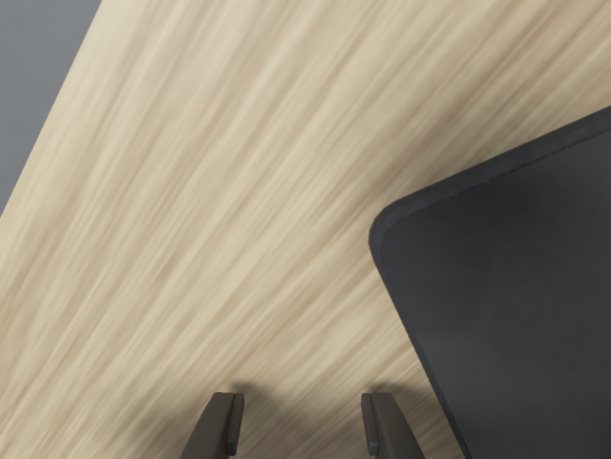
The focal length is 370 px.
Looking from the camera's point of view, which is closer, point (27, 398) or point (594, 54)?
point (594, 54)

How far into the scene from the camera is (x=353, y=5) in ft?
0.231

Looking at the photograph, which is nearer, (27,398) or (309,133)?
(309,133)

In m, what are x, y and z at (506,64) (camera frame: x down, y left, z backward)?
(-0.033, -0.041, -0.075)

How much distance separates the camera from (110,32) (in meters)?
0.072

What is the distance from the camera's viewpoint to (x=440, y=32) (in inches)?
2.85

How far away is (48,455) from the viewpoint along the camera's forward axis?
0.392 ft

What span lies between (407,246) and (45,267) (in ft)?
0.292

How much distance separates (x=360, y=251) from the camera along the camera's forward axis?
9.1 centimetres

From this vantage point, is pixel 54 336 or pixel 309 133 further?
pixel 54 336

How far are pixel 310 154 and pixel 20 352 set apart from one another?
0.098 metres

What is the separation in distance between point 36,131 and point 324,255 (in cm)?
7.0

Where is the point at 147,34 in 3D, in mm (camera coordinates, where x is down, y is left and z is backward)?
(-38, 31, -73)

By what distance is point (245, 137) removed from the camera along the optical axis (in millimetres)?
80

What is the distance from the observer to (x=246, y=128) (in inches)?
3.13

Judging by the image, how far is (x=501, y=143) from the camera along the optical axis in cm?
8.1

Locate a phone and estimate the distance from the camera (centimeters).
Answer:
(513, 294), 8.6 centimeters
